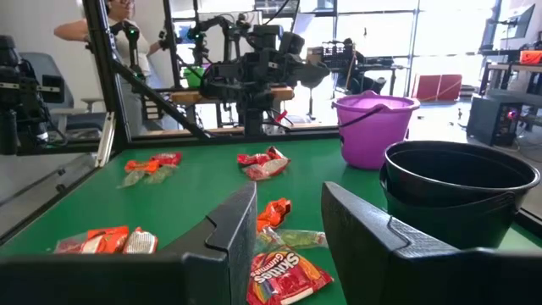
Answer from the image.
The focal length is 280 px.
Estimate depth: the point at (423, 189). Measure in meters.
0.270 m
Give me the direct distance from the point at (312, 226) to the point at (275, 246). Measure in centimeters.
7.4 cm
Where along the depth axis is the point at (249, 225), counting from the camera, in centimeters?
8.4 cm
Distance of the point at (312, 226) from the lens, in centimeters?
39.0 cm
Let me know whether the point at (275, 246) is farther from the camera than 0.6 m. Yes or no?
No
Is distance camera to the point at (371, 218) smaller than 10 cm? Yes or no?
Yes
